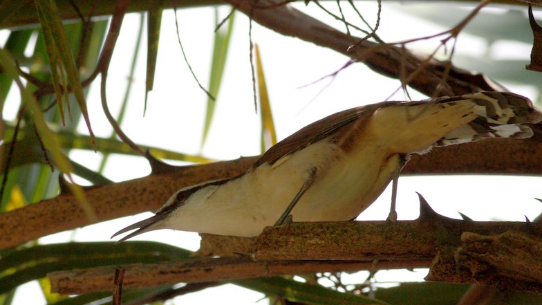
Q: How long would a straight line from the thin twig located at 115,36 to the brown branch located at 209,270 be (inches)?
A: 3.9 inches
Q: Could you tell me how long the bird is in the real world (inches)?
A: 7.2 inches
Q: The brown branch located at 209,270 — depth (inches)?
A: 16.1 inches
